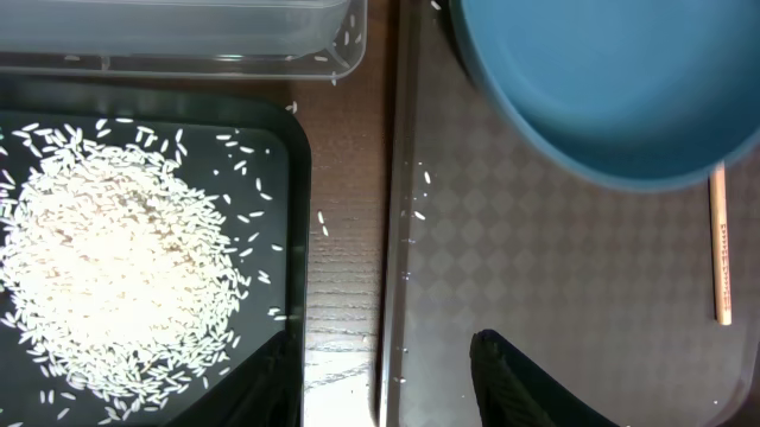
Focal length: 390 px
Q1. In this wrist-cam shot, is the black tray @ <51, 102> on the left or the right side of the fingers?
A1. Left.

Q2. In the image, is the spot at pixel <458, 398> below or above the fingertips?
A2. Below.

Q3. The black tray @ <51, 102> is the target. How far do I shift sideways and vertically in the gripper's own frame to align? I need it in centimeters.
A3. Left by 14.9 cm, then up by 4.2 cm.

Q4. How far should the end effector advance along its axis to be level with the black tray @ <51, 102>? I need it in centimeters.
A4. Approximately 10.6 cm.

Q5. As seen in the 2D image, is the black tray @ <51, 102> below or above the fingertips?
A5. Above.

